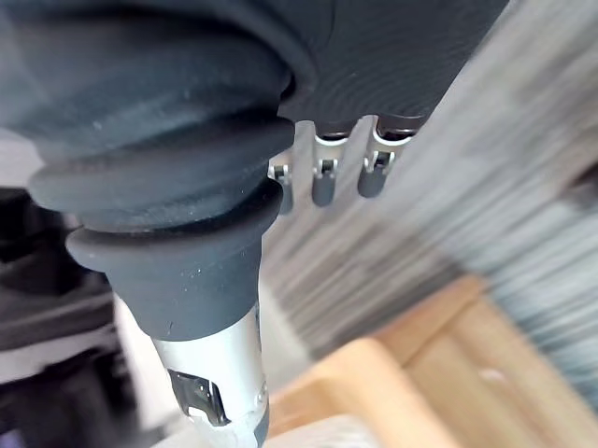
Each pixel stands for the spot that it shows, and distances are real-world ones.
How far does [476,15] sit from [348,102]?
0.032m

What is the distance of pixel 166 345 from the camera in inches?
2.45

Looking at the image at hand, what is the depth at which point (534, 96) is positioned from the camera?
0.444 m

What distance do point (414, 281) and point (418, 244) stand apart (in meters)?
0.083

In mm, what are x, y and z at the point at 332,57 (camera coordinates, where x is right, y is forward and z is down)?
(8, 61, -38)

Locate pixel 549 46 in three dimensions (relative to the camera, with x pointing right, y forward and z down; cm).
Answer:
(38.6, 42.2, -28.5)

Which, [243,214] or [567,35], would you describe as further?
[567,35]

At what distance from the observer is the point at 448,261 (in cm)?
56.2

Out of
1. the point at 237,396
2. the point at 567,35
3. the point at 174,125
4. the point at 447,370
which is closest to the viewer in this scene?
the point at 174,125

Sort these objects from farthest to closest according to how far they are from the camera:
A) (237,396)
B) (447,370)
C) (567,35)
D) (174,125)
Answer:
(567,35) → (447,370) → (237,396) → (174,125)

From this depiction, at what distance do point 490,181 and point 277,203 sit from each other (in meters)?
0.565

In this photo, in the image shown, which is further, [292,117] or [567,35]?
[567,35]

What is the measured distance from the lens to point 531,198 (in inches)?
18.37

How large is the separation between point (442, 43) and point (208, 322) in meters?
0.081

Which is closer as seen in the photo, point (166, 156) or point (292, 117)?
point (166, 156)

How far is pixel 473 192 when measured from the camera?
1.700ft

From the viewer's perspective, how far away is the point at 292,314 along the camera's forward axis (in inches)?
34.76

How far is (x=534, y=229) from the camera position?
1.540 ft

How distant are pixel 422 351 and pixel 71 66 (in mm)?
349

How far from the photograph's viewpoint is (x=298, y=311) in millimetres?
865

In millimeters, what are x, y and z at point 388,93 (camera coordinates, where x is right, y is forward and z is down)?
(27, 80, -40)

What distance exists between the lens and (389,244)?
25.23 inches

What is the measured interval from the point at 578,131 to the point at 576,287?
0.790 feet
